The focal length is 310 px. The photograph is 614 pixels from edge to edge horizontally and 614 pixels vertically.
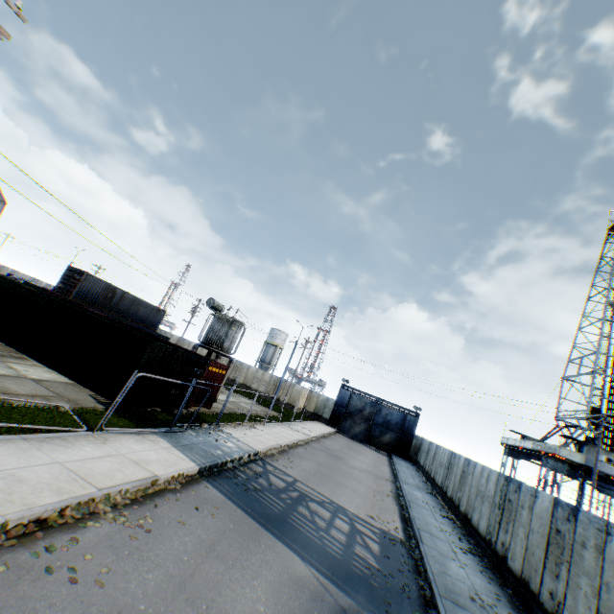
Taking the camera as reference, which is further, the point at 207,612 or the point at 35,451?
the point at 35,451

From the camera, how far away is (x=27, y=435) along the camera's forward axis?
304 inches

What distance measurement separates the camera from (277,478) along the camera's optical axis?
12.9 m

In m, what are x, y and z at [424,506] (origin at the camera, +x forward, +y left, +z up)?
(17.58, -6.73, -11.40)

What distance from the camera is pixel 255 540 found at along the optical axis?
7.57m

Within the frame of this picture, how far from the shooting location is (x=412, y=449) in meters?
39.7

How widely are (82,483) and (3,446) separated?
6.58ft

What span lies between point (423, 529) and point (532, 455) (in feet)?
90.1

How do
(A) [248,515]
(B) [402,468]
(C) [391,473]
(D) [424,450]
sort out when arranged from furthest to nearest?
1. (D) [424,450]
2. (B) [402,468]
3. (C) [391,473]
4. (A) [248,515]

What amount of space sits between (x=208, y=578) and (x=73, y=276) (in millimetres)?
32844

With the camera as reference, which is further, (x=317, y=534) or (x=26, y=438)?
(x=317, y=534)

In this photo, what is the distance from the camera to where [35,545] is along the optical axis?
193 inches

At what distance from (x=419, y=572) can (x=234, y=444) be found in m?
8.66

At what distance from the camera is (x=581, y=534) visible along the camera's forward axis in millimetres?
8023

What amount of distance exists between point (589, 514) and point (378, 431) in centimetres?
3530

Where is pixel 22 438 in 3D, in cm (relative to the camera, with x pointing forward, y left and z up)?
(746, 691, -320)

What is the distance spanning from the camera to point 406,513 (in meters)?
15.3

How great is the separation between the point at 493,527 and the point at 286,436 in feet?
42.0

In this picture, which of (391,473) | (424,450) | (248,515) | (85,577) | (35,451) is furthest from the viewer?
(424,450)

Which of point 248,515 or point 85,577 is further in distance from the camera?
point 248,515

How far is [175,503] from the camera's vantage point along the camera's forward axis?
7.77 meters

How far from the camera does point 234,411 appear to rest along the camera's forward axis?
2367 cm

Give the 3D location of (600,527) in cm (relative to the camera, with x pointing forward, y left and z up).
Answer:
(753, -719, -540)
